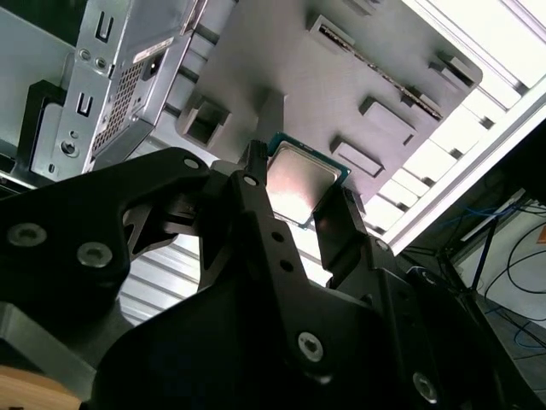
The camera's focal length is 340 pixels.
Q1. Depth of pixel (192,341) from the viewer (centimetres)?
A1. About 6.2 cm.

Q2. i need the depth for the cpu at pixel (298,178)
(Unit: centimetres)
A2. About 14.7 cm.

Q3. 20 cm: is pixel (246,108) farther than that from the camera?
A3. Yep.

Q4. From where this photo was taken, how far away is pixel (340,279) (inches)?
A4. About 4.8 in.

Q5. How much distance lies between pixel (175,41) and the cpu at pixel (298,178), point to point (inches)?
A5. About 6.3 in.

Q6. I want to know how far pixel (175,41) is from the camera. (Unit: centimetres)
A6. About 23.9 cm.

